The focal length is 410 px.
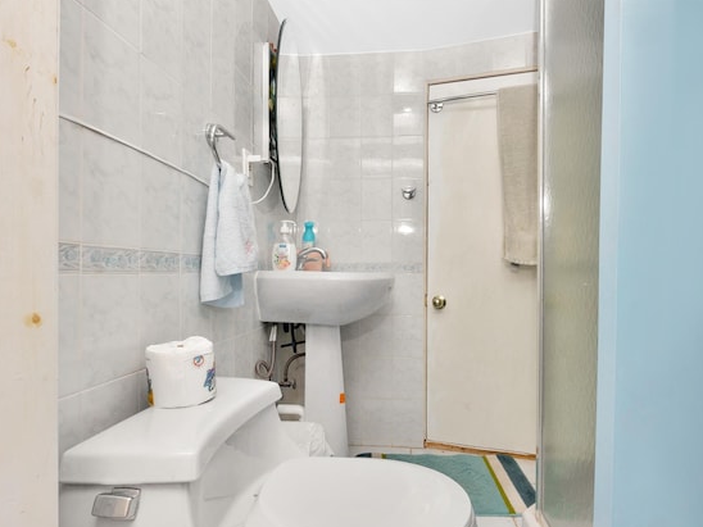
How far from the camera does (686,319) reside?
23.2 inches

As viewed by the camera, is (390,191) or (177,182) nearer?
(177,182)

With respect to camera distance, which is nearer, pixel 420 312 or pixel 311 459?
pixel 311 459

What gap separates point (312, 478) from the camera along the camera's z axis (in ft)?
2.93

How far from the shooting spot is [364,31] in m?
1.89

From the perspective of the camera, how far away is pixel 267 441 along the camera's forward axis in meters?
1.08

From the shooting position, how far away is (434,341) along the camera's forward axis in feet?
6.56

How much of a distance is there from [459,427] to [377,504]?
1.28 meters

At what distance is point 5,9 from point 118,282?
550 mm

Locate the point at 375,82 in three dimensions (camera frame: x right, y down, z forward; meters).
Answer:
(0.12, -0.89, 2.03)

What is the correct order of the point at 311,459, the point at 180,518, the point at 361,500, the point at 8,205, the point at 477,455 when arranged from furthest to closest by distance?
the point at 477,455 → the point at 311,459 → the point at 361,500 → the point at 180,518 → the point at 8,205

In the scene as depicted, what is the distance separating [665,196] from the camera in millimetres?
590

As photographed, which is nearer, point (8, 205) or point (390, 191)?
point (8, 205)

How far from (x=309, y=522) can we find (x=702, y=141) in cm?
88

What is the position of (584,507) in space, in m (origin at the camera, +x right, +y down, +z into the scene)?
(0.43, 0.45, 0.75)

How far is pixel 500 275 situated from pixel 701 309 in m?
1.33

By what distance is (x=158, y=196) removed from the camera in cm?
102

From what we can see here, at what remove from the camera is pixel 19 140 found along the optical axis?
0.46 meters

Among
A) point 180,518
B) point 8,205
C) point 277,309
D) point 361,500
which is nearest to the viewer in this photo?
point 8,205

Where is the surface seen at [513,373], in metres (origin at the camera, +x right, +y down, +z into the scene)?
(0.75, 0.51, 1.89)

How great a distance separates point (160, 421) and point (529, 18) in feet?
6.59

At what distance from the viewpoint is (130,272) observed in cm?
91

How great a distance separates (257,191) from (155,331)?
0.82 metres
